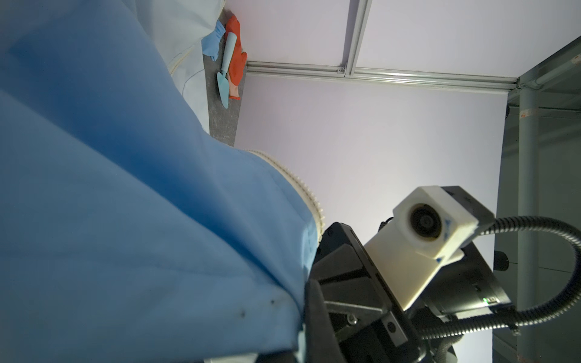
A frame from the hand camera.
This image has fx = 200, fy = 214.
Operator: For this image, determine the depth of the spot at pixel (416, 222).
Robot: Roughly 11.9 centimeters
Operator: please estimate depth for the spot at pixel (308, 68)
Robot: Roughly 76.6 centimeters
Operator: Find which of the spot at pixel (203, 49) and the spot at pixel (298, 107) lies farther from the camera.
Robot: The spot at pixel (298, 107)
